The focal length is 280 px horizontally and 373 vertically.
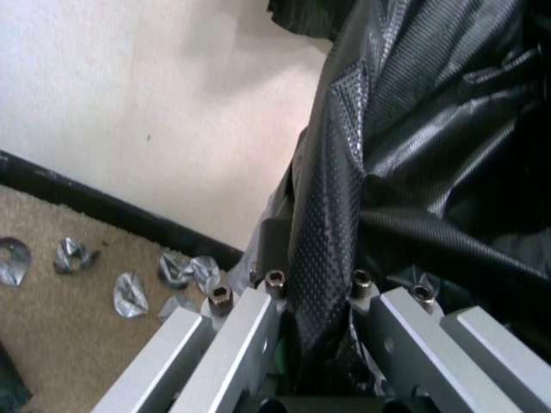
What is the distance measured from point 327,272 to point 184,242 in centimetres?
45.1

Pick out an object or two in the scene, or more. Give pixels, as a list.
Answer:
- bag (437, 144)

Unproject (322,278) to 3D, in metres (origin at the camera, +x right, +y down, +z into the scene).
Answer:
(0.016, 0.018, 0.093)

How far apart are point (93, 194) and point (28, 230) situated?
9.1 centimetres

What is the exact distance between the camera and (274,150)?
0.399 metres

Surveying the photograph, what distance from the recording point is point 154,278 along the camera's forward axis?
0.472 metres

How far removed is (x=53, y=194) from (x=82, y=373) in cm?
21.5

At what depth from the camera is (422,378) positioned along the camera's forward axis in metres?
0.071

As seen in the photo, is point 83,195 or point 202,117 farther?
point 83,195

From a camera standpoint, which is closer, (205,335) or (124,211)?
(205,335)

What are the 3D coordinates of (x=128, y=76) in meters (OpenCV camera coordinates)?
(-0.179, -0.119, 0.341)

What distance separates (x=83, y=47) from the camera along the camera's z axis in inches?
12.71

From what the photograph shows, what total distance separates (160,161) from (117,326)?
0.636 feet

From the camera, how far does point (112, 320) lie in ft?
1.351

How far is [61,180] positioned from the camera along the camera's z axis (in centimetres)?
42.8

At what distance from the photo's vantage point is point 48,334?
36.6 centimetres

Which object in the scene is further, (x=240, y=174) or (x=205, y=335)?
(x=240, y=174)

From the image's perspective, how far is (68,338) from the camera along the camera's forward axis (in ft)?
1.231
